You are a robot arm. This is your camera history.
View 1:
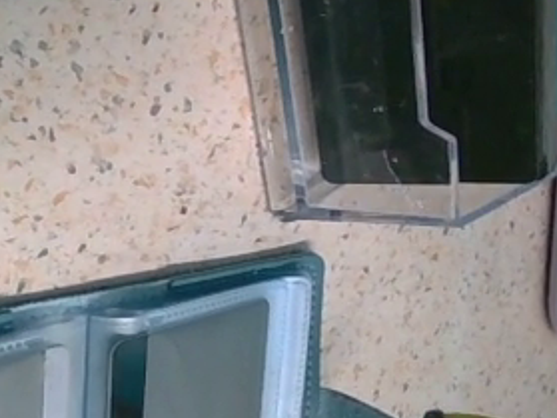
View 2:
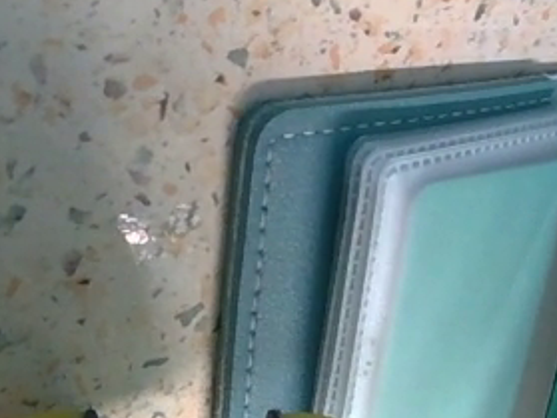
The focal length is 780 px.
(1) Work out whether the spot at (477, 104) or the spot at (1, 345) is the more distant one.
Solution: My answer is the spot at (477, 104).
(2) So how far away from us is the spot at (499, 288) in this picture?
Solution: The camera is 12.6 cm from the spot at (499, 288).
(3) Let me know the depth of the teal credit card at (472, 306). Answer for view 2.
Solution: 12.3 cm from the camera.
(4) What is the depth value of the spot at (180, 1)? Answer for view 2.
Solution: 8.4 cm, roughly.
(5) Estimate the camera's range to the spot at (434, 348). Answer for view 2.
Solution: Roughly 12.0 cm from the viewpoint.
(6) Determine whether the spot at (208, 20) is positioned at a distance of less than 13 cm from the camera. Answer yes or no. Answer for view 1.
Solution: No.
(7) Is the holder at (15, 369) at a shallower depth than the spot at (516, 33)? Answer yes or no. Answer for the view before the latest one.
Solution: Yes.
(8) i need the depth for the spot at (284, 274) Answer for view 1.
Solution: Its depth is about 21.4 cm.
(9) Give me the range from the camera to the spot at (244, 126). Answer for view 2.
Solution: Estimated at 9.5 cm.
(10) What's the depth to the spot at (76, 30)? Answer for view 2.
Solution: Close to 7.7 cm.
